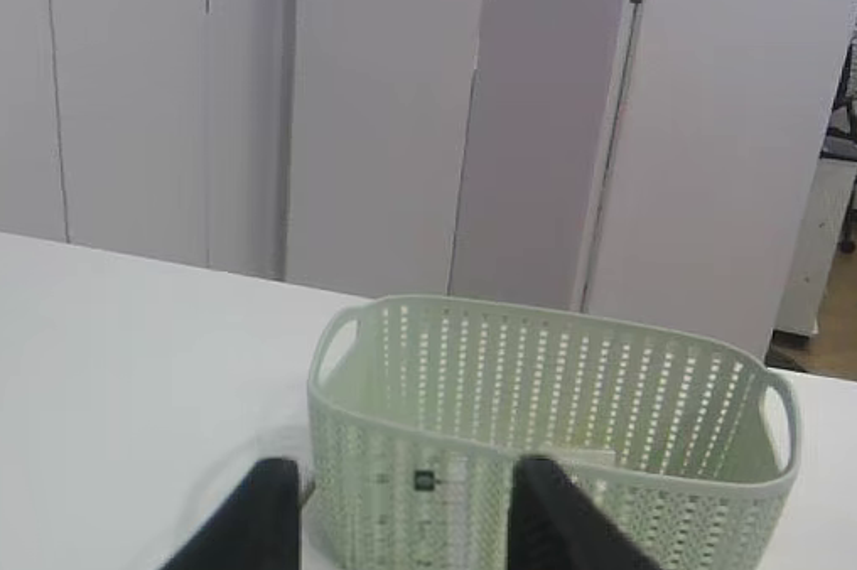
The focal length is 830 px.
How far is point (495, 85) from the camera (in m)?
1.696
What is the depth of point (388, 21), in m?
1.649
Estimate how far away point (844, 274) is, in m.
3.353
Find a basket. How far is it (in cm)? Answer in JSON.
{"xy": [549, 442], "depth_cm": 48.0}
